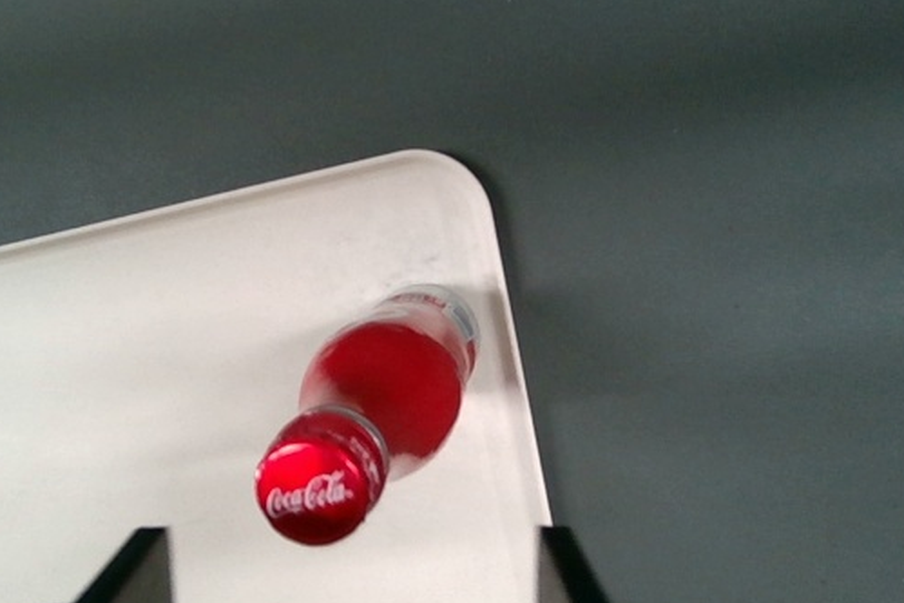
How far is the fingertip position from the tray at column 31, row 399? It measures 27.5 cm.
